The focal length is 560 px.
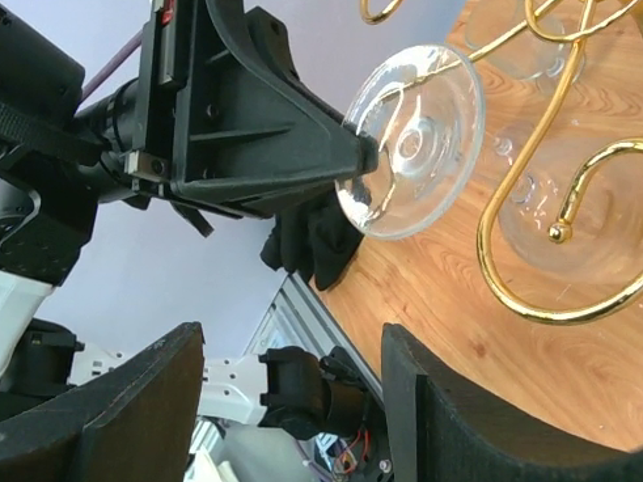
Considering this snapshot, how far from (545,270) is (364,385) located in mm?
262

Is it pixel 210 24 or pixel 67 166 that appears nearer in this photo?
pixel 210 24

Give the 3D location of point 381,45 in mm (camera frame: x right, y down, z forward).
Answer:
(87, -282, 823)

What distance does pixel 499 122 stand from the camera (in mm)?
655

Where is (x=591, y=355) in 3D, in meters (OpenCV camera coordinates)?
(0.228, 0.097, 0.475)

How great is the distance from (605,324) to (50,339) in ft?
1.64

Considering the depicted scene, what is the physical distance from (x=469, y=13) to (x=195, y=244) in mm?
503

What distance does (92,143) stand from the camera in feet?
0.97

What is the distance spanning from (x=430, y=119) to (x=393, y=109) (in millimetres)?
17

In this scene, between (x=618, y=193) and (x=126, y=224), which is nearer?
(x=618, y=193)

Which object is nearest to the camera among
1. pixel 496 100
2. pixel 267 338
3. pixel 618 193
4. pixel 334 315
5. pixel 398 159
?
pixel 398 159

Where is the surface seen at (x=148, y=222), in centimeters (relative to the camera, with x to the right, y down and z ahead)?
(-25.0, -2.7, 81.2)

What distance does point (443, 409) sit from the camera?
8.6 centimetres

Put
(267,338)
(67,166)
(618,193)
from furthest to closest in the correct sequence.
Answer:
(267,338)
(618,193)
(67,166)

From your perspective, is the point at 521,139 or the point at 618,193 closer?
the point at 618,193

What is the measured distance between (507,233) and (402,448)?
20.38 inches

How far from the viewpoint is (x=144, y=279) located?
2.771ft

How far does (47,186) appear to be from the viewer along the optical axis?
32.4 cm

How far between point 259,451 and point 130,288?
0.31m

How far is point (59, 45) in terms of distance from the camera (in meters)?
0.67

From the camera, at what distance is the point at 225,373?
1.893 feet

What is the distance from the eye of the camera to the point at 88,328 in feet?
2.77

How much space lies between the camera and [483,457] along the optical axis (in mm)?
62
